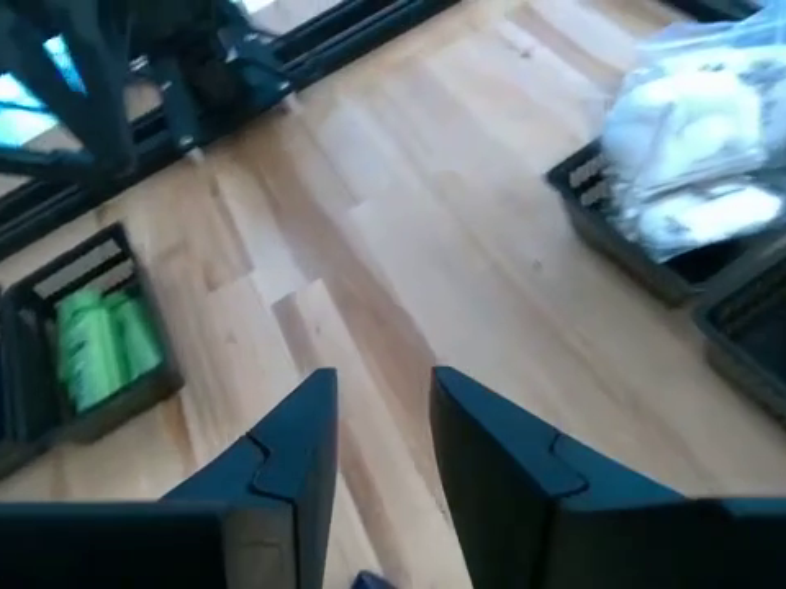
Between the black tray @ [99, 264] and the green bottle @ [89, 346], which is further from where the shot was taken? The black tray
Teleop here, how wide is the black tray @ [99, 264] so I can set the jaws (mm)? 112 mm
